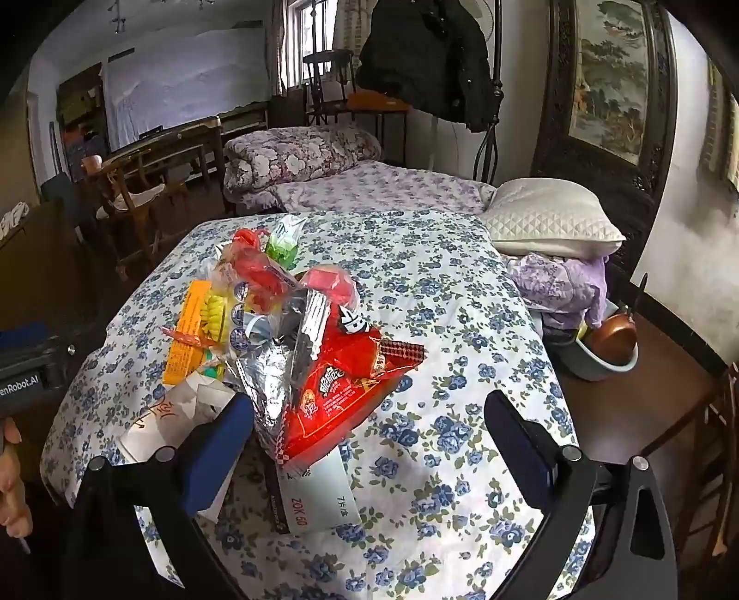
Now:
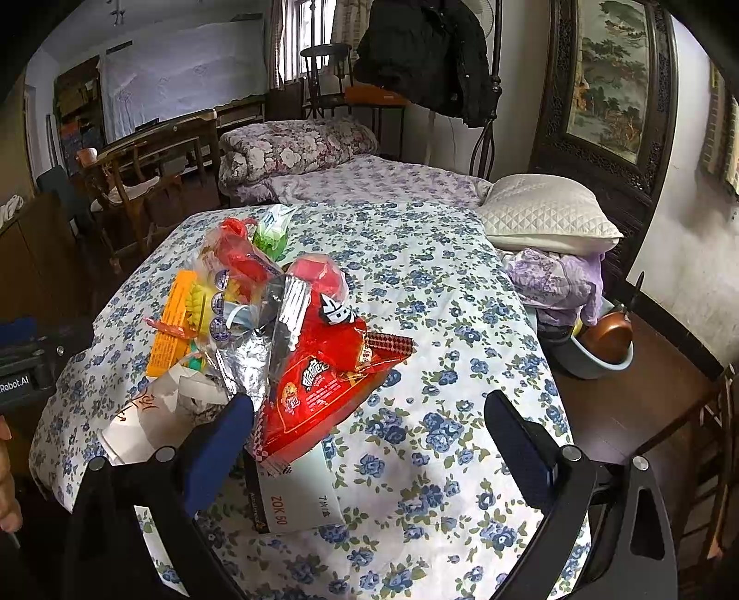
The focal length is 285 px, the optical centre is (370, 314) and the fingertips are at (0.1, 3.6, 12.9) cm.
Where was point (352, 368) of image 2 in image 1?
[367, 375]
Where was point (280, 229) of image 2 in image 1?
[291, 239]
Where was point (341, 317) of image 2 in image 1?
[357, 327]
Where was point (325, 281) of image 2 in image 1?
[338, 290]
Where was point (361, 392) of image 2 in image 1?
[374, 397]
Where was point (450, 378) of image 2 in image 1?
[459, 382]
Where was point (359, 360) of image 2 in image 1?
[374, 367]
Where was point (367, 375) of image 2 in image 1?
[380, 381]
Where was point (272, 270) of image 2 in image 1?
[288, 281]
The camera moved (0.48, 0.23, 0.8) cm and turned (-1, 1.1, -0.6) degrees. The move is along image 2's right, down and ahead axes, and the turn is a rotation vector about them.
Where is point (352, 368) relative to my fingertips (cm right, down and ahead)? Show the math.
Same point in image 1: (367, 375)
Lens distortion: small
Corrected for the turn = (367, 375) rotated by (1, -1.1, 0.6) degrees = (361, 370)
Parallax in x = 361 − 352 = 9 px, too small to triangulate
Depth ≈ 13.6 cm
Right of the camera = (x − centre x) × depth / focal length = (352 − 370) × 13.6 / 285 = -0.9 cm
Down from the camera = (y − centre y) × depth / focal length = (368 − 314) × 13.6 / 285 = 2.6 cm
Offset = (right, down, depth) − fingertips = (-0.9, 2.6, 13.6) − (0.1, 3.6, 12.9) = (-1.0, -1.0, 0.7) cm
Would closing now pinch that exact spot? maybe
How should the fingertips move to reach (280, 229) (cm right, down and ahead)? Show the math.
Same point in image 1: (291, 239)
Lens distortion: small
Corrected for the turn = (291, 239) rotated by (1, -1.1, 0.6) degrees = (286, 232)
Parallax in x = 286 − 280 = 6 px, too small to triangulate
Depth ≈ 23.9 cm
Right of the camera ≈ -8.1 cm
Down from the camera ≈ -7.7 cm
Offset = (right, down, depth) − fingertips = (-8.1, -7.7, 23.9) − (0.1, 3.6, 12.9) = (-8.2, -11.3, 11.0) cm
Would closing now pinch that exact spot? no
